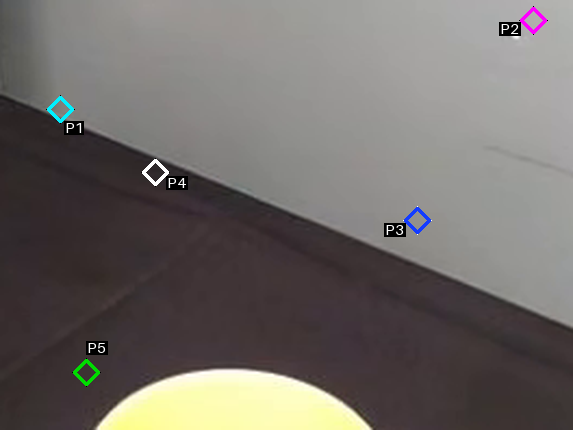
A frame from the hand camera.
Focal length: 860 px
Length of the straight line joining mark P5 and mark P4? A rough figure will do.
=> 0.18 meters
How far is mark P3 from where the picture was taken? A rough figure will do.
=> 0.75 meters
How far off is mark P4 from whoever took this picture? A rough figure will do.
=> 0.51 meters
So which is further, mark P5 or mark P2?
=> mark P2
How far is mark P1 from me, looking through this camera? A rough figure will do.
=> 0.98 meters
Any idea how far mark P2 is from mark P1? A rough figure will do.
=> 0.56 meters
